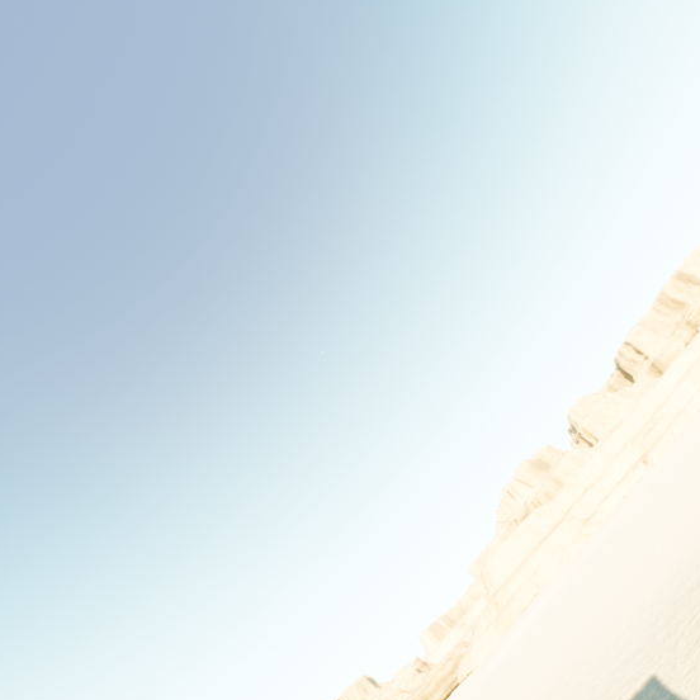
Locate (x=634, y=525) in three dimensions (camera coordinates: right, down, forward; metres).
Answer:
(28.04, 17.64, 39.92)

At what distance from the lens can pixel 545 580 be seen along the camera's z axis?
66204mm

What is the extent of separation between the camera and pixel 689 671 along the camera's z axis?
36.4 ft

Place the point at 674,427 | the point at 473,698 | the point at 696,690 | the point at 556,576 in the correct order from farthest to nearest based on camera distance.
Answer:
the point at 674,427
the point at 556,576
the point at 473,698
the point at 696,690

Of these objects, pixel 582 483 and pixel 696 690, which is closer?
pixel 696 690

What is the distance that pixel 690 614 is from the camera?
1384 cm

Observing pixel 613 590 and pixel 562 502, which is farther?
pixel 562 502

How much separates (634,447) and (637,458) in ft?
6.96

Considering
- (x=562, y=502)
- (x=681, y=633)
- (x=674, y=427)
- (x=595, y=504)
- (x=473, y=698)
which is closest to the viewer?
(x=681, y=633)

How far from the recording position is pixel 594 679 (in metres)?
17.1

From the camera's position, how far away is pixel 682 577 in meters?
17.2

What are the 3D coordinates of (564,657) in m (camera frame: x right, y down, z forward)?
(13.19, 19.08, 24.24)

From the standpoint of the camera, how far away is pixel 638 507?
47.7 m

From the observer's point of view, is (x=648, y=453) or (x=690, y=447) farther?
(x=648, y=453)

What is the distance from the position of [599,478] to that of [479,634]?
3656 cm

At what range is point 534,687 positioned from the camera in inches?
986

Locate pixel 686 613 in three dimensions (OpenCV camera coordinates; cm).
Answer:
(1190, 942, 1418)

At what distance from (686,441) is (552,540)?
2789 centimetres

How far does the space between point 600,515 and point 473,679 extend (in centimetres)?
3444

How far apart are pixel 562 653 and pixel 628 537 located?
17689 millimetres

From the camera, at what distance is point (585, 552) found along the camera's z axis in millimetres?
57256

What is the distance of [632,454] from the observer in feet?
242

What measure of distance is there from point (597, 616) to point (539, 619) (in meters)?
30.8
